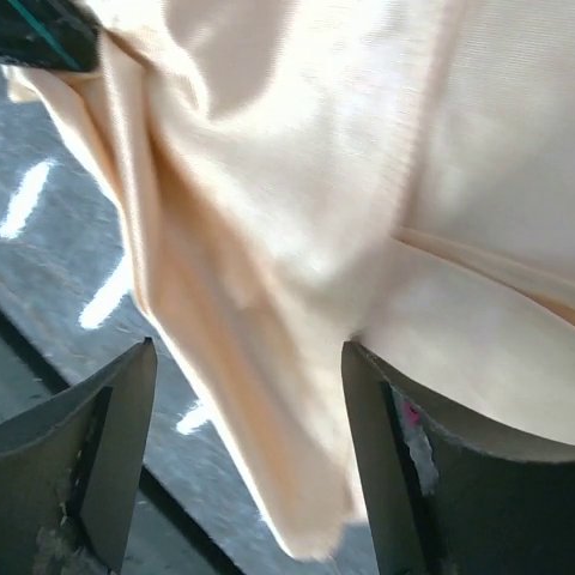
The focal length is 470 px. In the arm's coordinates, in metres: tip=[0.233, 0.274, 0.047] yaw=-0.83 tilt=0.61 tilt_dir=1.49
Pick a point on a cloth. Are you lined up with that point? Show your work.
Cloth: at (404, 174)
Where the gripper would land if lowered vertically: (288, 307)
Gap right in the picture ≈ 0.037 m
Gap up in the picture ≈ 0.053 m
Picture right, in the arm's axes = (cos(yaw), sin(yaw)) = (cos(-0.83), sin(-0.83)) = (0.675, -0.738)
Picture up, in the arm's axes = (-sin(yaw), cos(yaw)) = (0.738, 0.675)
Move = gap right × picture right + gap up × picture up = 0.037 × (0.675, -0.738) + 0.053 × (0.738, 0.675) = (0.064, 0.008) m
New position = tip + move = (0.233, 0.274) + (0.064, 0.008) = (0.297, 0.282) m
Distance to move = √(0.064² + 0.008²) = 0.064 m
Lined up (within 0.02 m)? 0.064 ≥ 0.02, so no
